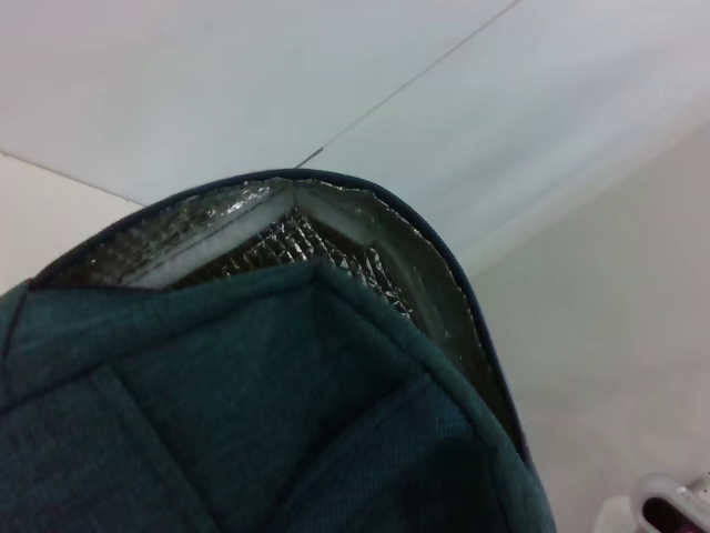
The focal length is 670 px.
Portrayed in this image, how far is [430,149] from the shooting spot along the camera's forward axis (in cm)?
81.3

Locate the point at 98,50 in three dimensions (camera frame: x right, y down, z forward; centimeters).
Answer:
(-15.0, -13.2, 41.0)

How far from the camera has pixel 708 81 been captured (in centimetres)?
122.8

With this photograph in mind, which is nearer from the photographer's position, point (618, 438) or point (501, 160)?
point (501, 160)

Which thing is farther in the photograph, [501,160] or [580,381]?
[580,381]

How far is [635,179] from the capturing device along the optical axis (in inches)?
64.95

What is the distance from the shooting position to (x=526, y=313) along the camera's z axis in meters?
1.711

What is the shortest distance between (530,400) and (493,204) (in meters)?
0.700

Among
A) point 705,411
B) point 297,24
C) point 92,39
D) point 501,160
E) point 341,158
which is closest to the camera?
point 92,39

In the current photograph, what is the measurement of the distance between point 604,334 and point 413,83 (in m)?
1.212

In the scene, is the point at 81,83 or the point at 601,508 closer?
the point at 81,83

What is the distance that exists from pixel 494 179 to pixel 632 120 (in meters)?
0.320

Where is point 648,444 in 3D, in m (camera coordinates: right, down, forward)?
(0.723, 0.422, 1.643)

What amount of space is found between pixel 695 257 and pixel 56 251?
156.0cm

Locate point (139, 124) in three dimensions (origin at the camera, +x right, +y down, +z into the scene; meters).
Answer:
(-0.150, -0.104, 0.490)

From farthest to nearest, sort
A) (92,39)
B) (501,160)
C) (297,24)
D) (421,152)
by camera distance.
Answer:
(501,160) → (421,152) → (297,24) → (92,39)

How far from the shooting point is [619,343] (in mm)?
1660

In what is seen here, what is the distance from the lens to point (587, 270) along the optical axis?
1.680 m

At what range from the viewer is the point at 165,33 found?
1.399 feet

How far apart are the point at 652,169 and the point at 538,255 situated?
0.334 metres

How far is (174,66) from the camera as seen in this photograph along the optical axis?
1.493 feet

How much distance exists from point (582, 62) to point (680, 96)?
49.5cm

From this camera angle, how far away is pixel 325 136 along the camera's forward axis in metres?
0.649
